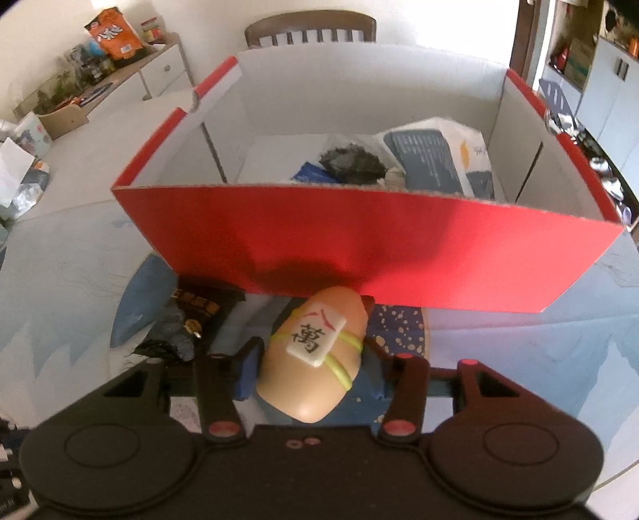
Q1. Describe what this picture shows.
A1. A black gripper reaches toward a tan, rounded object with a Chinese character on it, on a table with a patterned covering, with a box of packets behind it and cabinets in the background.

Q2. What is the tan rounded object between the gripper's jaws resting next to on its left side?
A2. A crinkled black packet lies to its left.

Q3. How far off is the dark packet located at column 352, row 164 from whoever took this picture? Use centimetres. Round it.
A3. 24

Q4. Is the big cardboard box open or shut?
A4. The box is open at the top.

